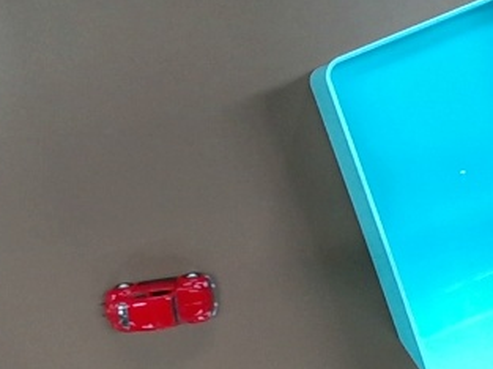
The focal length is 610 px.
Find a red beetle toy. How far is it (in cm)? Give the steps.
Position in the image: (155, 305)
Opposite edges: (104, 311), (215, 295)
Size in the image = sqrt((215 - 104)**2 + (311 - 295)**2) = 112 px
True size ~ 9.1 cm
Depth = focal length * true size / size in the image = 610 * 9.1 / 112 = 49.6 cm
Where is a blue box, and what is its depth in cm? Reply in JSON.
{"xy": [490, 128], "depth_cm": 51.9}
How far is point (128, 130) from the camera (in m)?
0.478
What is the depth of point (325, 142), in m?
0.500
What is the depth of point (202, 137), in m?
0.485
